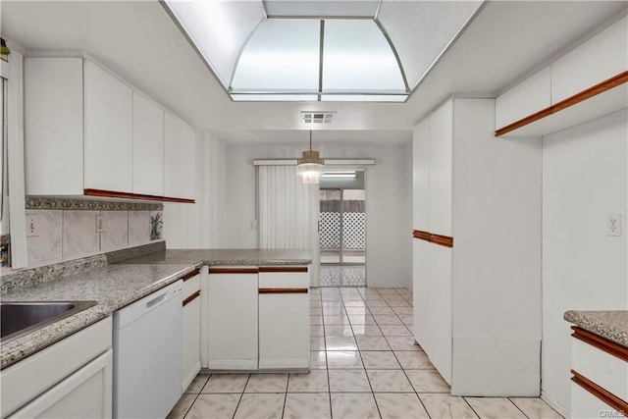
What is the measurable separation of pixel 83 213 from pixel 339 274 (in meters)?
5.20

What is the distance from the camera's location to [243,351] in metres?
2.56

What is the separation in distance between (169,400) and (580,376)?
2112mm

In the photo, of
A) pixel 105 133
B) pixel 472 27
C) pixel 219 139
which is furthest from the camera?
pixel 219 139

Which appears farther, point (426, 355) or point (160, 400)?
point (426, 355)

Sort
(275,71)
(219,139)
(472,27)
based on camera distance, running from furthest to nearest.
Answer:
(219,139), (275,71), (472,27)

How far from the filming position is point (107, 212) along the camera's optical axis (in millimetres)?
2404

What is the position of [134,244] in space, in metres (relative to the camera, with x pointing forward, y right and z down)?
(2.78, -1.59, 0.31)

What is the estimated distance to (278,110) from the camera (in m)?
2.71

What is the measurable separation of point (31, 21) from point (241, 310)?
2.14 metres

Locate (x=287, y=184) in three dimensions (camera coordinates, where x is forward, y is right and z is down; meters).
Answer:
(5.40, -0.47, -0.42)

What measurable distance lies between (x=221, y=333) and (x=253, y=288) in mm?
458

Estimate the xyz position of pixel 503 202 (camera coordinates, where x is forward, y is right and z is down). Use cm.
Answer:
(229, 139, -5)

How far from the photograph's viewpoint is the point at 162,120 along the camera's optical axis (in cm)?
247

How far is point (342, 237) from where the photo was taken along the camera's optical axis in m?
7.60

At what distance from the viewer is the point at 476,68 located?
1.90 metres

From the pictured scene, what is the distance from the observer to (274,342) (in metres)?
2.57

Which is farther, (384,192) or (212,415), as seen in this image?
(384,192)

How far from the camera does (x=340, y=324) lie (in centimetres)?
374

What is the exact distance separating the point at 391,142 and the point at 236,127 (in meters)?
2.85

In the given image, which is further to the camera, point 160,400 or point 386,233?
point 386,233

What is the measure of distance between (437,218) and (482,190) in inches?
16.4

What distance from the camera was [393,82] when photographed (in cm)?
229
